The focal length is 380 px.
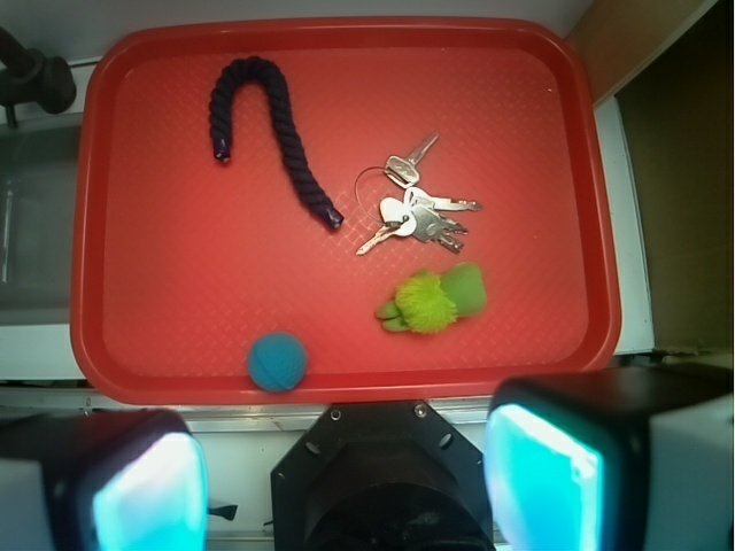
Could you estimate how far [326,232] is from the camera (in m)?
0.29

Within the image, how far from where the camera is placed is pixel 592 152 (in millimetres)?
294

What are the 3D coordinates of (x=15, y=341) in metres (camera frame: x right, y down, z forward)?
(-0.273, 0.050, 0.287)

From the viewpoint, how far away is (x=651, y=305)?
30.6 cm

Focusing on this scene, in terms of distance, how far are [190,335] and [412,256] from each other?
18.1 centimetres

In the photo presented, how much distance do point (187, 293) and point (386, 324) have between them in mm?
153

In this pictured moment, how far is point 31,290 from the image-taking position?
291mm

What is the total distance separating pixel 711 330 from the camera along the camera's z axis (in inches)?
9.85

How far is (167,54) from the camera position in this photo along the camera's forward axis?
0.996 feet

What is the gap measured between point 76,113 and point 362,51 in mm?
247

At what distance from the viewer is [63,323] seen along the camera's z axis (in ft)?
0.95

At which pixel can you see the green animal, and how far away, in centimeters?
(434,301), 27.1 centimeters

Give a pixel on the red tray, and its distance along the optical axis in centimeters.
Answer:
(551, 69), 31.1 centimeters

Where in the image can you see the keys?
(416,214)

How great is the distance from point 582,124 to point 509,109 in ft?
0.20

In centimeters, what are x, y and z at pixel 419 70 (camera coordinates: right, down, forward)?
(5.8, -17.4, 30.7)

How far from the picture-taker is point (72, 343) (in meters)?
0.27
